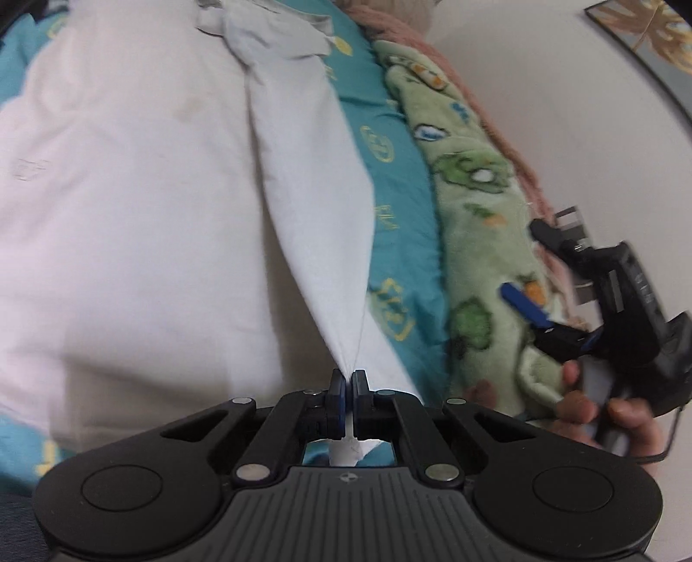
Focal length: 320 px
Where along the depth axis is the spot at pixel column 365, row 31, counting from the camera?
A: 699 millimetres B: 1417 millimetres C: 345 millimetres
A
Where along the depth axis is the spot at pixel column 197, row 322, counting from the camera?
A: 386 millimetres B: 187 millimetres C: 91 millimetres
B
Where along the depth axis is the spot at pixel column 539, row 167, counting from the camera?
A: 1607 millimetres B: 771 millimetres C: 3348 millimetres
B
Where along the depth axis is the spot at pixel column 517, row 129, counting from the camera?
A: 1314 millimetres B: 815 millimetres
B
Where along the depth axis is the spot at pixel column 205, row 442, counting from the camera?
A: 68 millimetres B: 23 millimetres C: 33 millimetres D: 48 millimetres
A
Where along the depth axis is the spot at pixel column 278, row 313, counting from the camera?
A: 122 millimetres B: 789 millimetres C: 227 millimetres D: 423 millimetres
C
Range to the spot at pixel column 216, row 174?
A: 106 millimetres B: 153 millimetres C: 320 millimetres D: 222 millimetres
D
